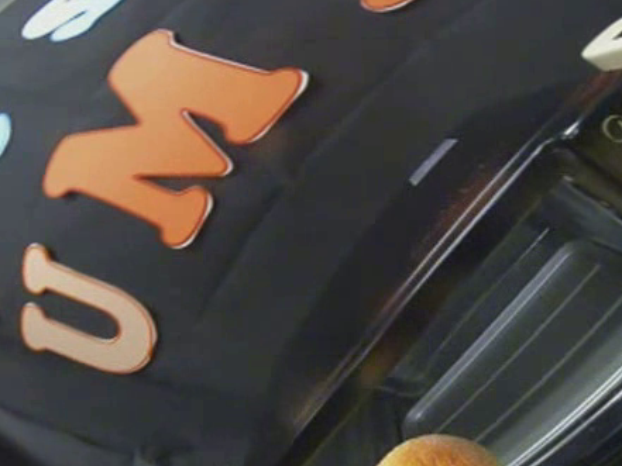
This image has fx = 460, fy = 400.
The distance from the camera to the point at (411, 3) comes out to 47.6 cm.
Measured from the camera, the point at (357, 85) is 52.1 cm away.
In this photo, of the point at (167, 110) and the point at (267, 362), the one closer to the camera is the point at (167, 110).
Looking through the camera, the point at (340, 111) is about 53.5 cm away.
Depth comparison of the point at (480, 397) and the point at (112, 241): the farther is the point at (112, 241).
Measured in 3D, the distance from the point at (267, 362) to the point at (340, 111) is 42.9 cm.
